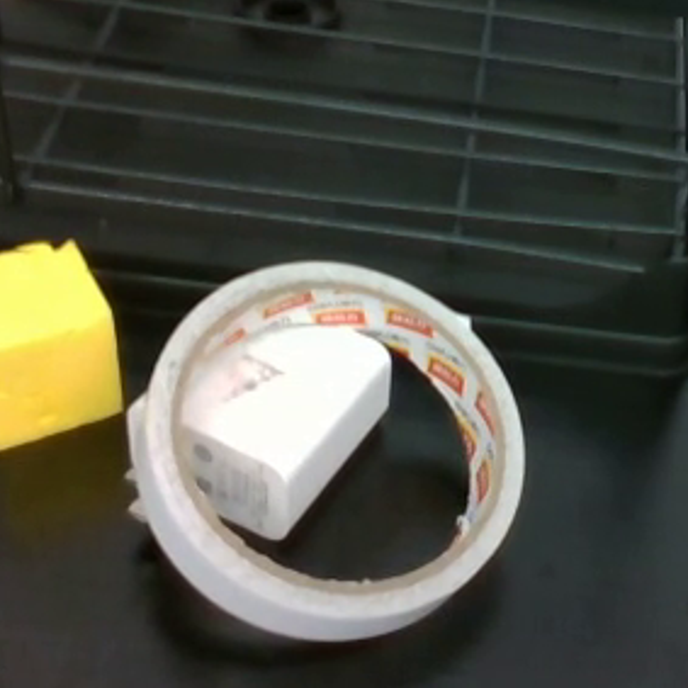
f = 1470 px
How distant is the white tape roll at [292, 604] from the yellow cube at [27, 312]? A rough figure will do.

0.11 meters.

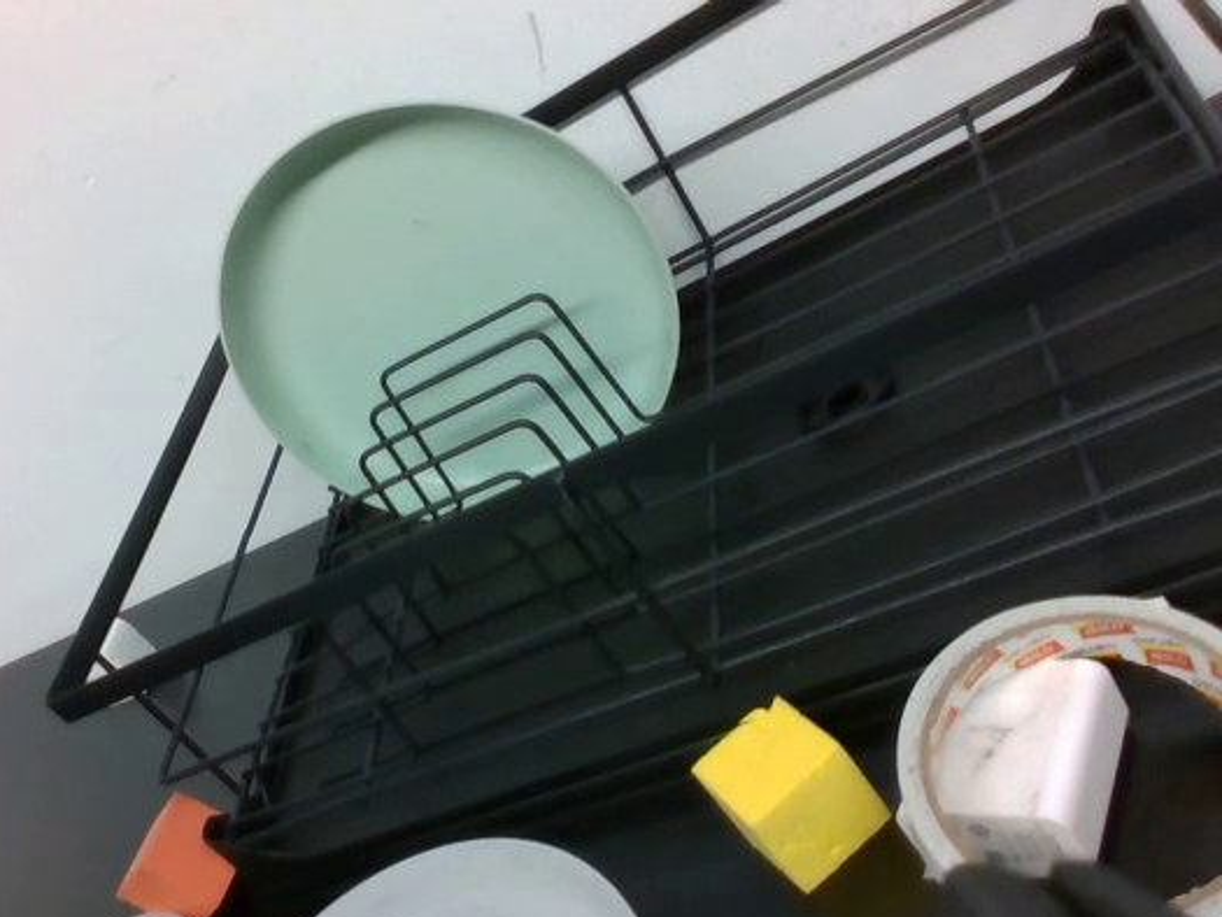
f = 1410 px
How distant is the mint-green plate at [408, 222] from the white tape roll at [1153, 634]? A rough figure will do.

0.31 meters.

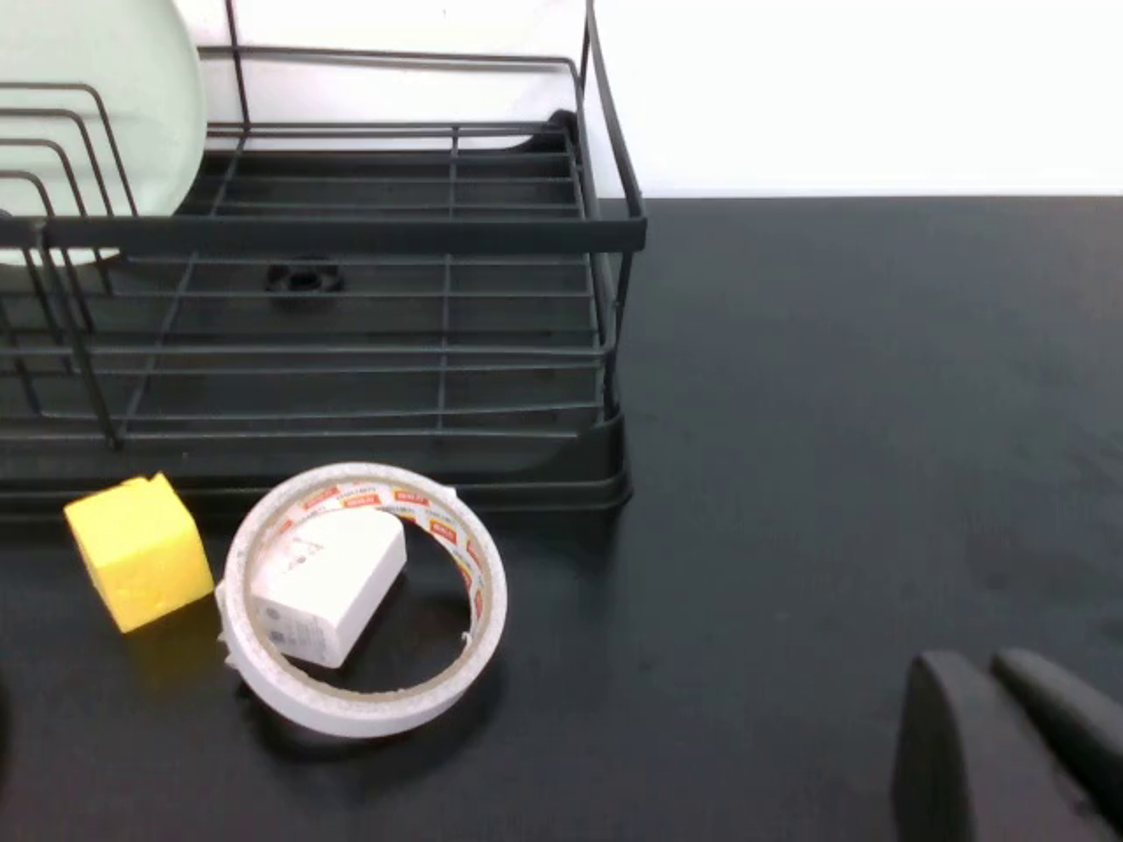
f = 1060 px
How distant is the white tape roll at [325, 709] from the rack at [411, 307]? A rough figure will do.

0.26 meters.

